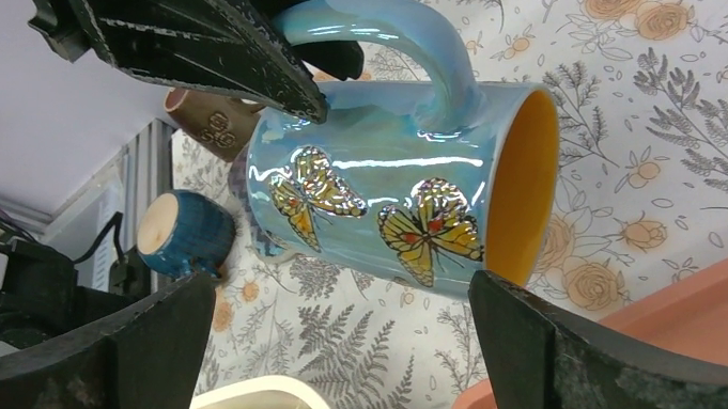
Taking x as the pixel column, increasing rightward, which object would argmin over x return: the handle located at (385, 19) or the blue mug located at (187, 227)?
the blue mug
After applying np.flipud to the image, which would appear higher, the blue mug or the handle?
the blue mug
If an outpainting tool extended the scene outward past the blue mug, away from the handle, which border would grow, right or left?
left
Would the lens need a shorter focus distance for the blue mug than for the handle?
no
If you rotated this photo by 180 degrees, would the handle be the higher of the two, compared with the blue mug?
no
Comparing closeness to the camera, which of these claims is accurate: the blue mug is nearer or the handle is nearer?
the handle is nearer
